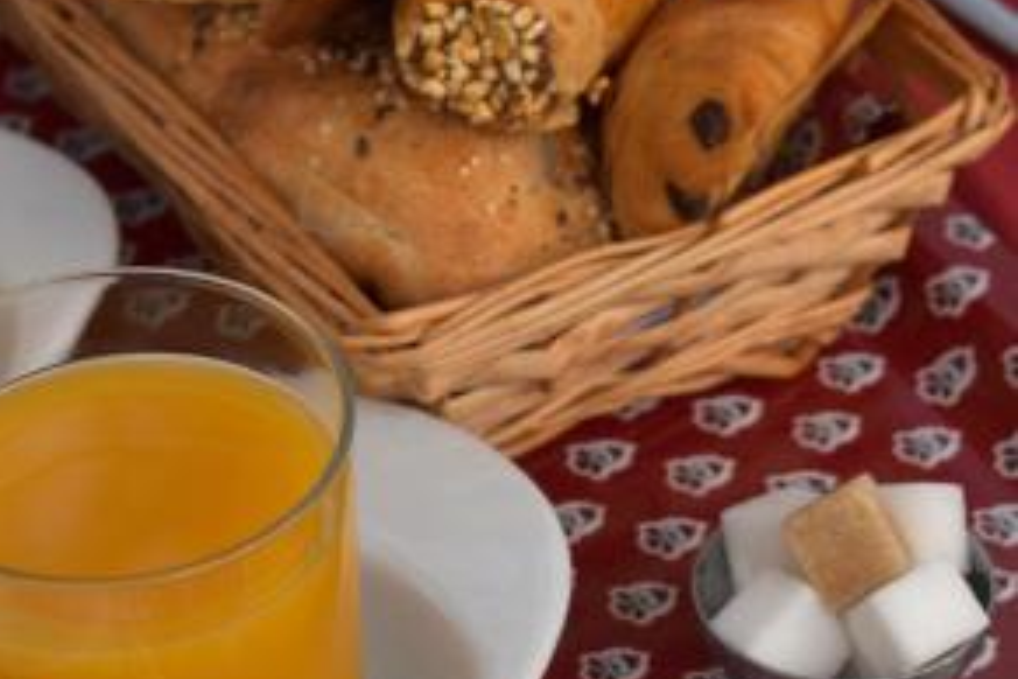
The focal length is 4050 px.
Operator: Estimate the camera's range to the seeded bread roll located at x=407, y=180.
Robot: 720 millimeters
Operator: Find the depth of the white sugar cube located at x=785, y=628.
Robot: 692 millimeters
Operator: For this image, determine the depth of the spot at pixel x=292, y=54.
Robot: 743 millimeters
